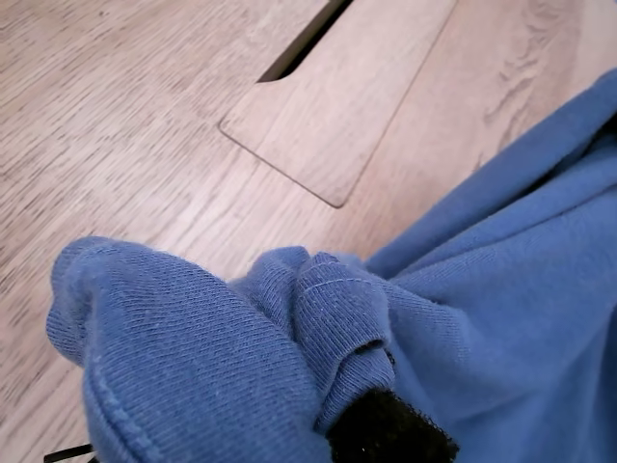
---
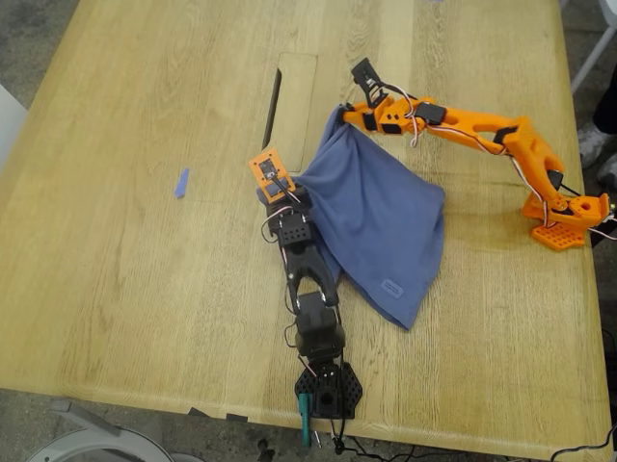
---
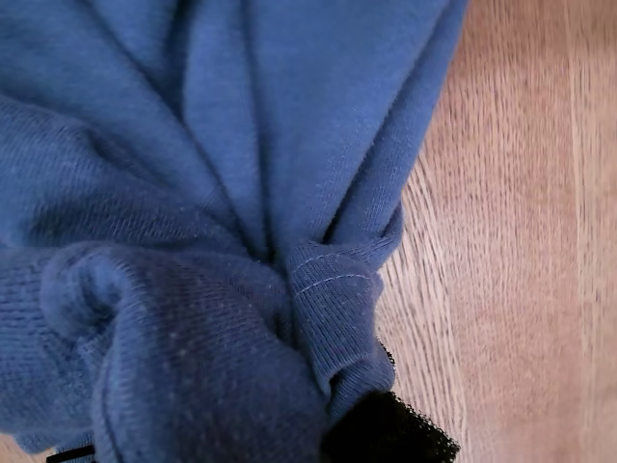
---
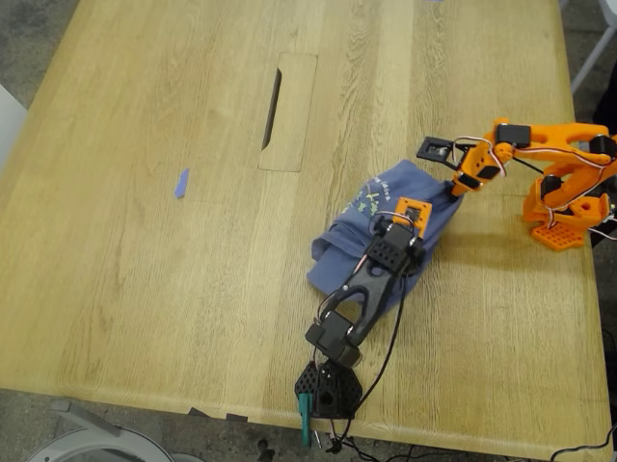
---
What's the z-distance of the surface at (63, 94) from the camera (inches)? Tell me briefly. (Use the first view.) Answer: Close to 6.8 inches.
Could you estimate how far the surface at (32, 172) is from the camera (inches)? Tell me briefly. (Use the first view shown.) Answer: About 6.1 inches from the camera.
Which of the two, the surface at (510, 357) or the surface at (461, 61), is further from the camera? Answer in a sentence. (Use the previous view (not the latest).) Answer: The surface at (510, 357), it's more distant.
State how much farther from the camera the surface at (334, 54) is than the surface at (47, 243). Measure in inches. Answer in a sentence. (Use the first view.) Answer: My estimate is 3.7 inches.
